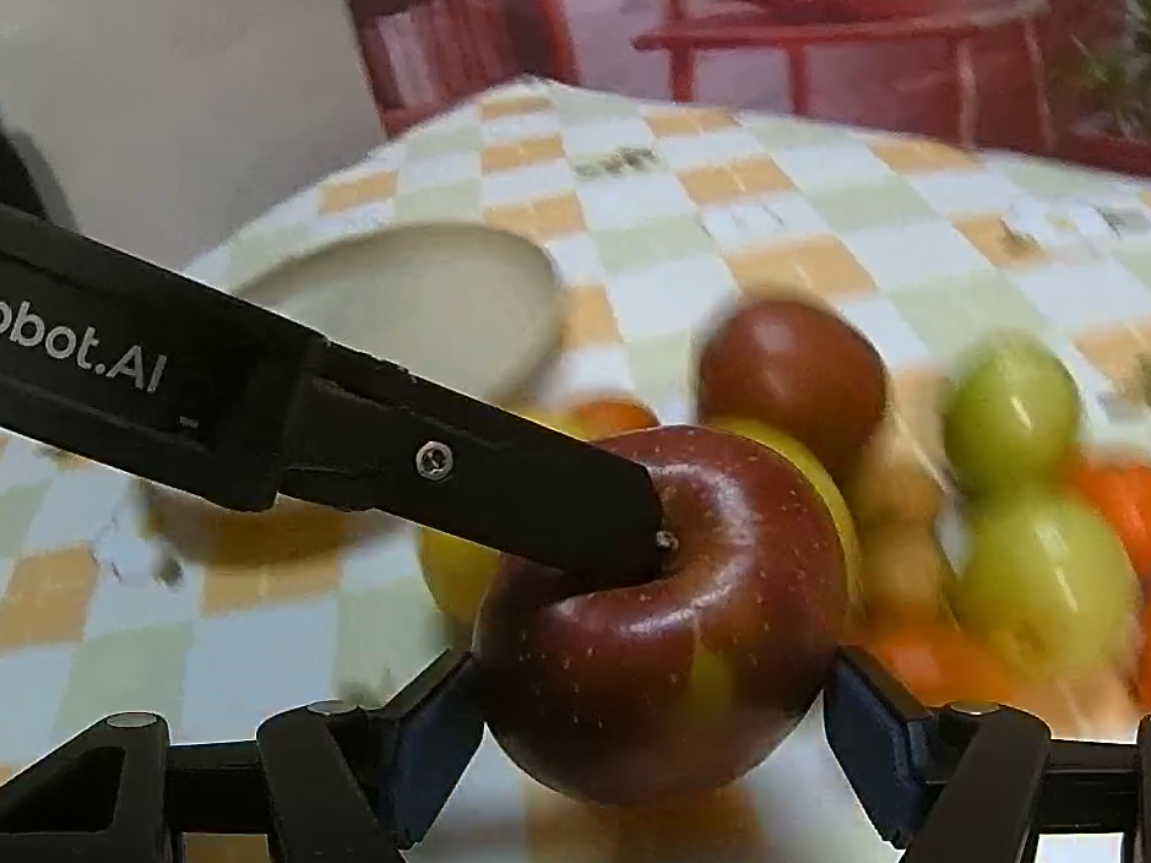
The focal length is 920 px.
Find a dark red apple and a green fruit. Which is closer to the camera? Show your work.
Dark red apple: at (658, 690), depth ≈ 11.6 cm
Green fruit: at (1013, 413), depth ≈ 25.0 cm
Depths: 11.6 < 25.0
Closer to the camera: dark red apple
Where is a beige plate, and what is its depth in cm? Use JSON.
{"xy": [461, 303], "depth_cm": 40.6}
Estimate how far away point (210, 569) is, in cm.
30.6
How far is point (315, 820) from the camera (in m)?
0.072
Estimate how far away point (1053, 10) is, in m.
0.886
